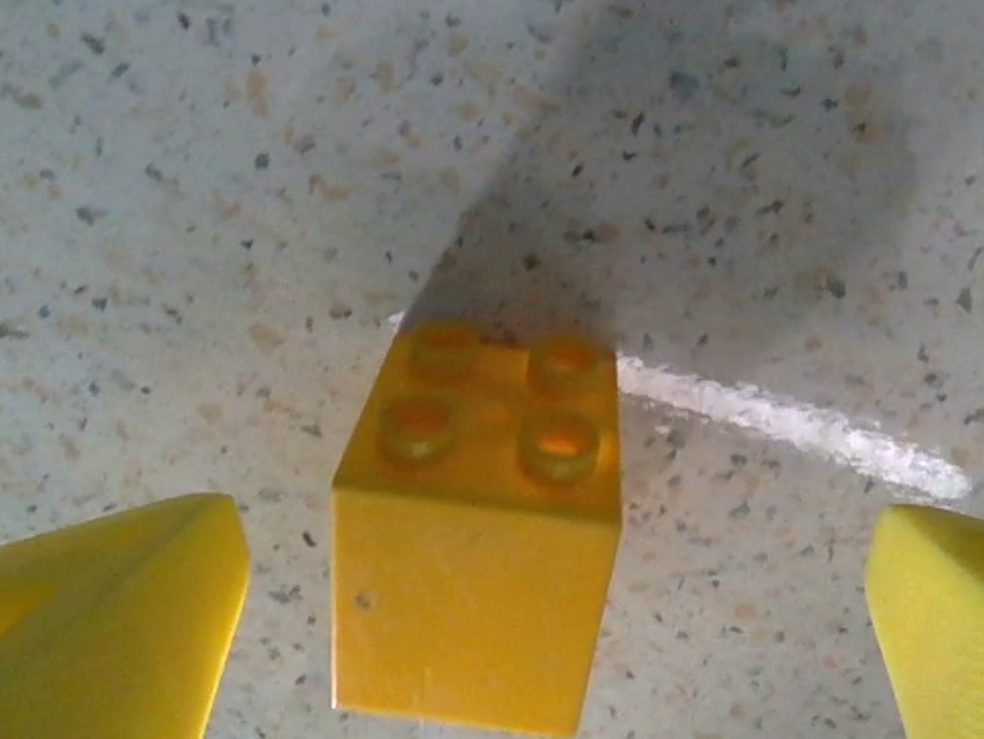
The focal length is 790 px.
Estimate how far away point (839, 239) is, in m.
0.101
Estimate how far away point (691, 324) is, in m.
0.108
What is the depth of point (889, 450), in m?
0.115
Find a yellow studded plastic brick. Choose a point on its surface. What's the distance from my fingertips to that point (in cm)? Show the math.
Where the fingertips would meet: pixel (553, 543), depth: about 9.3 cm
Yellow studded plastic brick: pixel (476, 478), depth: about 8.7 cm
Forward = object depth - fingertip depth = 8.7 - 9.3 = -0.6 cm
Right of the fingertips: about -0.8 cm
Down from the fingertips: about -1.0 cm
Straight-line distance = sqrt(forward^2 + right^2 + down^2) = sqrt((-0.6)^2 + (-0.8)^2 + (-1.0)^2) = 1.4 cm
